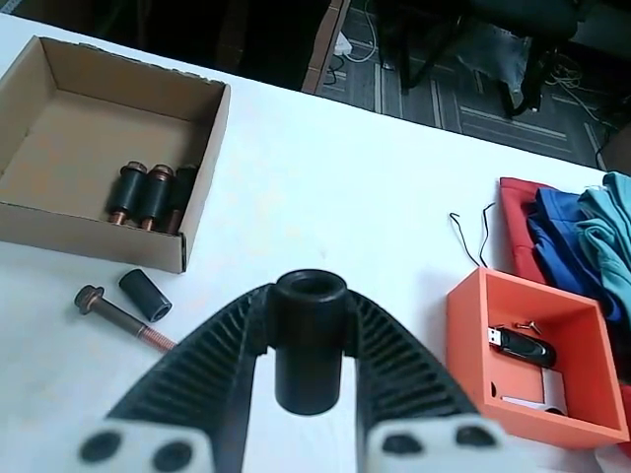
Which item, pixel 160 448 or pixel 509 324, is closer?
pixel 160 448

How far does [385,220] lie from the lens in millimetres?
391

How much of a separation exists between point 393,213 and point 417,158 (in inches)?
3.09

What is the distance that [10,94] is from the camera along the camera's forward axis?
31.7 cm

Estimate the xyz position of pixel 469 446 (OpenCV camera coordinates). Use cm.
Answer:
(2.5, 3.6, 7.6)

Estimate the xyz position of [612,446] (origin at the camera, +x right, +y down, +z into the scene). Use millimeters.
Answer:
(195, 142, 299)

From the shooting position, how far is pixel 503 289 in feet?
1.09

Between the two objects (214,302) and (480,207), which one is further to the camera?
(480,207)

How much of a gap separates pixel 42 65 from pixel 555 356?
0.46m

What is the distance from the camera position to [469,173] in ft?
1.47

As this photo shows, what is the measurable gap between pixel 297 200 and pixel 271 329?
0.26 metres

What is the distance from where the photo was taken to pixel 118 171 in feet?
1.15

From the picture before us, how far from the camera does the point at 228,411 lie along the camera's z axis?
0.284 feet

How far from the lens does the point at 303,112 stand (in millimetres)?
438

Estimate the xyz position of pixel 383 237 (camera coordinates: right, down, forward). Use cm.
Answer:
(5.0, 0.1, 38.0)

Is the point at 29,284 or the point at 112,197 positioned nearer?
the point at 29,284

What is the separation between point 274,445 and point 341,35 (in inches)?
62.73

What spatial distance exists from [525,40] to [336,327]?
6.716ft

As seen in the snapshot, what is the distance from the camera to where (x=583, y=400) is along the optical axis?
31.9 cm

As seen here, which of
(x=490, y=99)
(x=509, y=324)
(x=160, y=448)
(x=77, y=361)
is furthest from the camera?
(x=490, y=99)

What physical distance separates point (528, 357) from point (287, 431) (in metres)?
0.19

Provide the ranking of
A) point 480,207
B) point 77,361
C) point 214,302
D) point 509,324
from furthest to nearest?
point 480,207, point 509,324, point 214,302, point 77,361

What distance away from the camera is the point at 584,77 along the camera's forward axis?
1.91 meters
